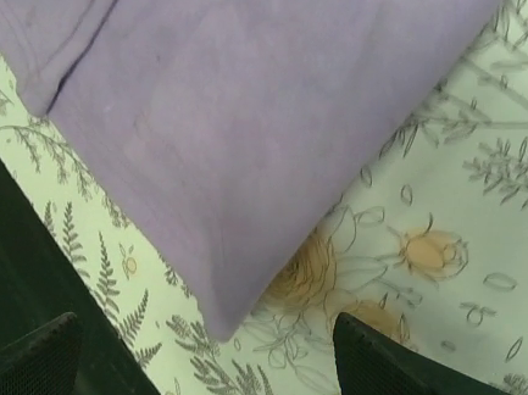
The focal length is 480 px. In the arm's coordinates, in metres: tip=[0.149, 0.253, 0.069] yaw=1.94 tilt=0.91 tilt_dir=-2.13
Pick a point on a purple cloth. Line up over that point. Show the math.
Purple cloth: at (224, 94)
Where the gripper would land: (293, 288)
Error right in the picture ≈ -0.032 m
Error up in the picture ≈ 0.078 m
Picture right, in the arm's axes = (cos(yaw), sin(yaw)) = (cos(1.94), sin(1.94)) = (-0.361, 0.933)
Picture up, in the arm's axes = (-sin(yaw), cos(yaw)) = (-0.933, -0.361)
Move = error right × picture right + error up × picture up = -0.032 × (-0.361, 0.933) + 0.078 × (-0.933, -0.361) = (-0.061, -0.058) m
Target = tip + move = (0.149, 0.253) + (-0.061, -0.058) = (0.088, 0.195) m
Length of the move = √((-0.061)² + (-0.058)²) = 0.084 m
Lined up before the move (within 0.02 m)? 0.084 ≥ 0.02, so no
